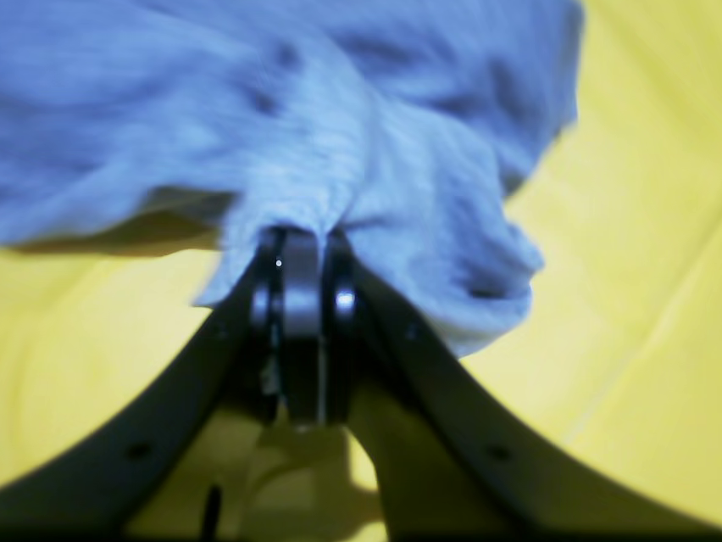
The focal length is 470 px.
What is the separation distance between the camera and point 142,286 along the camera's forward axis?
195 millimetres

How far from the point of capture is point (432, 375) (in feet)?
0.238

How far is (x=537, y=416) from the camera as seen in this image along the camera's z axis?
0.258 metres

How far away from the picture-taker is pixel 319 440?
21.4cm

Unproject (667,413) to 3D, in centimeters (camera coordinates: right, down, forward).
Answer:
(17.8, 8.4, 28.9)

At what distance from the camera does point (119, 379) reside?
0.187 m

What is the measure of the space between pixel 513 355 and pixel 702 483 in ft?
0.504

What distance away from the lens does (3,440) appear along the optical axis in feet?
0.554

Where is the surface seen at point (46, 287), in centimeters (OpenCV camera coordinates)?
(-13.1, 0.7, 17.9)

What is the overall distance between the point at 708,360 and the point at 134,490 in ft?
1.143

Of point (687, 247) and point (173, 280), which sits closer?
point (173, 280)

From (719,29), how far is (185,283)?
0.383 m

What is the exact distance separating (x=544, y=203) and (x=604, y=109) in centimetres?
7.5

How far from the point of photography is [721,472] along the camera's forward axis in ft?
0.987

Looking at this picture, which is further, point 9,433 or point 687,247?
point 687,247

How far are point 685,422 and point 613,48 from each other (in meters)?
0.229

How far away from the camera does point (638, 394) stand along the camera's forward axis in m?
0.283

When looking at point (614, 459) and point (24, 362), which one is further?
point (614, 459)

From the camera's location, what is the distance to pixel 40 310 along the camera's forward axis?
7.02 inches

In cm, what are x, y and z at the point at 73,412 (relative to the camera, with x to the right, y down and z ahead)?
(-11.9, 5.9, 17.9)

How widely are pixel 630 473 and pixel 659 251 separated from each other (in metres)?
0.131
